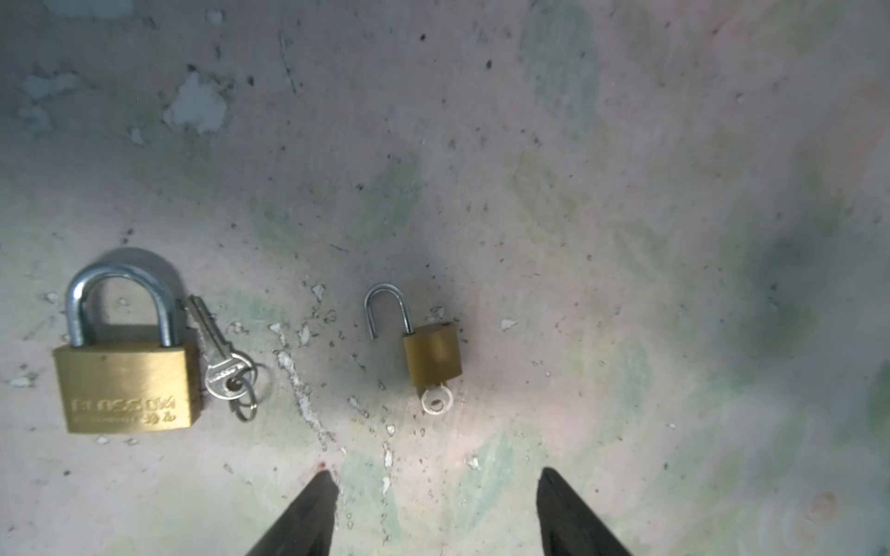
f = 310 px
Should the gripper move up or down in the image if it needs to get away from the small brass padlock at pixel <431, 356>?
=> Down.
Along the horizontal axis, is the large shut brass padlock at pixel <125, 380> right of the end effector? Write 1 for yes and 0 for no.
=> 0
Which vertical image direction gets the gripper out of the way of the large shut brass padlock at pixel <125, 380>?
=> Down.
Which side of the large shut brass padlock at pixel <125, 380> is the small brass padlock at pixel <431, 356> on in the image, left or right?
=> Right.
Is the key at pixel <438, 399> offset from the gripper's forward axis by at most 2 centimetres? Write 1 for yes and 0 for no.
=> 1
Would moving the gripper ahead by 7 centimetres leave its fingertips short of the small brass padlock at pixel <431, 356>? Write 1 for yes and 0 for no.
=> 0
